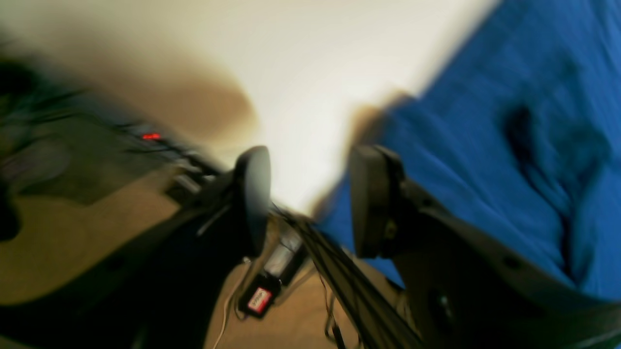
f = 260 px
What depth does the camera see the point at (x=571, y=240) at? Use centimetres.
Looks like 24 centimetres.
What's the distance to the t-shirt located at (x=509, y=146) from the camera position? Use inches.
8 inches or so.
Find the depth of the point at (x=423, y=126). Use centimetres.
It's roughly 18 centimetres from the lens.
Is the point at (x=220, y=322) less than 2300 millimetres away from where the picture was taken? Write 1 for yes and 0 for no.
1
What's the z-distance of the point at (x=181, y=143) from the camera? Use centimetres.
Roughly 15 centimetres from the viewpoint.
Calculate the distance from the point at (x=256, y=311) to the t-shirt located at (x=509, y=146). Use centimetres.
About 89 centimetres, straight-line.
